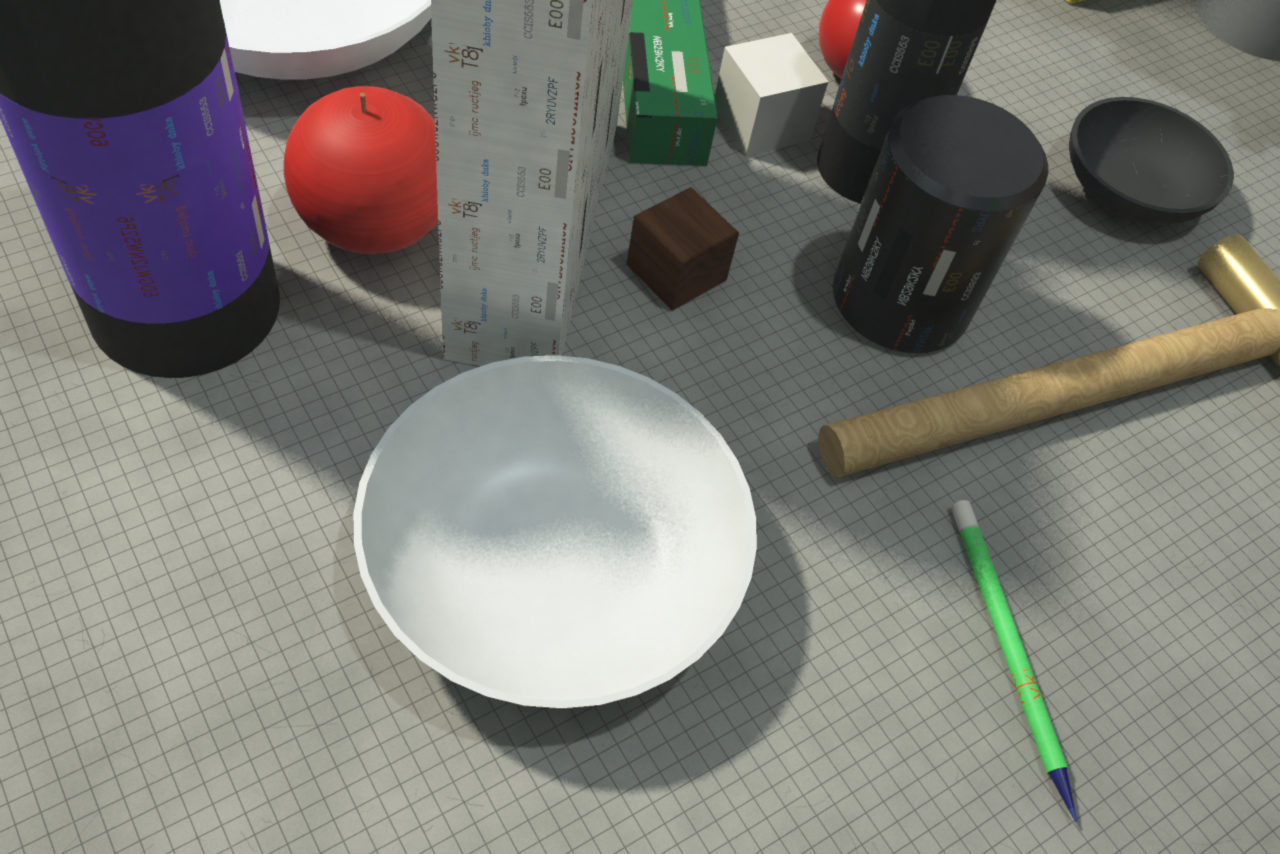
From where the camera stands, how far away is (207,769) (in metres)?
0.454

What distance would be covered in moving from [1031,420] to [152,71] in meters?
0.412

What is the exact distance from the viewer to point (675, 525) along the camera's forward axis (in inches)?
20.67

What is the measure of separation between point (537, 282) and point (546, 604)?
138mm

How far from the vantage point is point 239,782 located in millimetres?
453

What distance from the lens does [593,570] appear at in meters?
0.516

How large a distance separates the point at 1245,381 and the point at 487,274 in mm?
400

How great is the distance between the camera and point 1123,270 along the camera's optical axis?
2.169 ft

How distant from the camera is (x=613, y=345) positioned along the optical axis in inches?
23.26

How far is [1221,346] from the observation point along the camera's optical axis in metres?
0.605

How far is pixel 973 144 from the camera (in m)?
0.539

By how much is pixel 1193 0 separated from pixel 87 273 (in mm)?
721

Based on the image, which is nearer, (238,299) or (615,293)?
(238,299)

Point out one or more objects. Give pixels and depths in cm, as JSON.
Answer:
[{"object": "block", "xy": [681, 248], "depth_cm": 58.1}, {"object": "cube", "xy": [769, 93], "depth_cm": 64.5}]

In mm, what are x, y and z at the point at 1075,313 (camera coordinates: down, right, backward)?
(-61, 232, -639)

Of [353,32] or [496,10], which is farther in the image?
[353,32]

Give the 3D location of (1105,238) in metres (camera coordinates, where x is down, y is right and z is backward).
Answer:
(-0.106, 0.262, -0.674)

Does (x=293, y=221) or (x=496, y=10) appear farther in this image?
(x=293, y=221)
